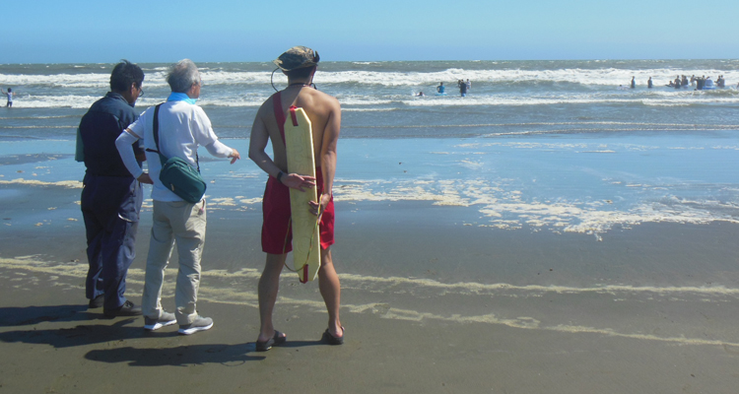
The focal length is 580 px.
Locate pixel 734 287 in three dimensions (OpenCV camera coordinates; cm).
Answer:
(273, 67, 432)

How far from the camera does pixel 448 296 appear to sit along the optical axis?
13.8 feet

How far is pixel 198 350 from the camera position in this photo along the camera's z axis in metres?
3.38

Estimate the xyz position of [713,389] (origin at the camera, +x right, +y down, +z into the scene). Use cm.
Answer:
(172, 96, 289)

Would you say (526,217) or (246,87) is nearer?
(526,217)

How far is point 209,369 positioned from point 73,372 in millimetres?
719

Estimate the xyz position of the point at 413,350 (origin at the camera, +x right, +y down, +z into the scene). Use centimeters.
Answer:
(25, 89, 335)

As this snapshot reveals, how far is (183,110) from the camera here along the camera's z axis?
3.30m

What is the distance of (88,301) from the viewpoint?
4.17 m

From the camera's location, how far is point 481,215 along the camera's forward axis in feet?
21.3

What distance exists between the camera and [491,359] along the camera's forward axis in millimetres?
3234

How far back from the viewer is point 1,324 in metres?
3.74

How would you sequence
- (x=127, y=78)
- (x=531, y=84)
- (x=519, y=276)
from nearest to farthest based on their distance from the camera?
(x=127, y=78) → (x=519, y=276) → (x=531, y=84)

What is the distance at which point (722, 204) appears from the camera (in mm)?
6809

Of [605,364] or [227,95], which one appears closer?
[605,364]

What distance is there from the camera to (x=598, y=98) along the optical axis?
94.3ft

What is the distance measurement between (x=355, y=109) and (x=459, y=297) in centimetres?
1970

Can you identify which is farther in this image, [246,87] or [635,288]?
[246,87]

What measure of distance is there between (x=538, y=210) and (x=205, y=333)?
4316 millimetres

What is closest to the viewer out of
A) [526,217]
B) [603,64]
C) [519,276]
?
[519,276]

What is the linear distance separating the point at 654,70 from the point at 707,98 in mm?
27699

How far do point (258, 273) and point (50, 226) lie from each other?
2.91 m

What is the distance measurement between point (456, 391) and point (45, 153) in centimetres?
1169
